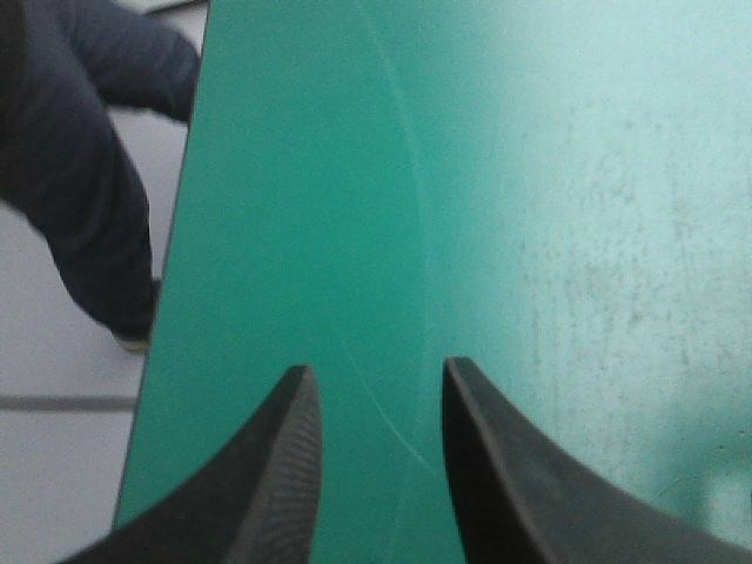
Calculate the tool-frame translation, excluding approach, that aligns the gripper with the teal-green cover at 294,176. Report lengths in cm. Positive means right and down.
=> (-5.8, 3.2)
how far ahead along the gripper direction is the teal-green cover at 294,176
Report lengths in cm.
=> 33.8
